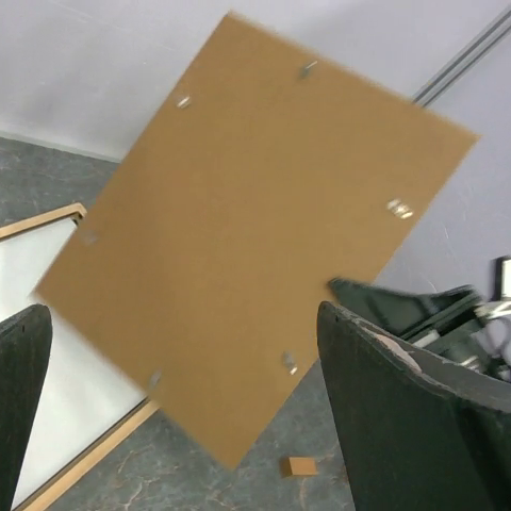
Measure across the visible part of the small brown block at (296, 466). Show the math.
True size ≈ 5.6 cm
Edge pixels: (280, 466), (316, 466)
Size in the image = 316 − 280 = 36 px
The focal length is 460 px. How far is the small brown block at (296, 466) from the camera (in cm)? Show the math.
Distance = focal length × true size / size in the image = 460 × 5.6 / 36 = 71.6 cm
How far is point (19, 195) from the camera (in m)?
0.726
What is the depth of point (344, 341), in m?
0.122
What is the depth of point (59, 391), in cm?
58.2
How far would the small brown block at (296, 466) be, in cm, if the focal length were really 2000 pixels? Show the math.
Distance = focal length × true size / size in the image = 2000 × 5.6 / 36 = 311.1 cm
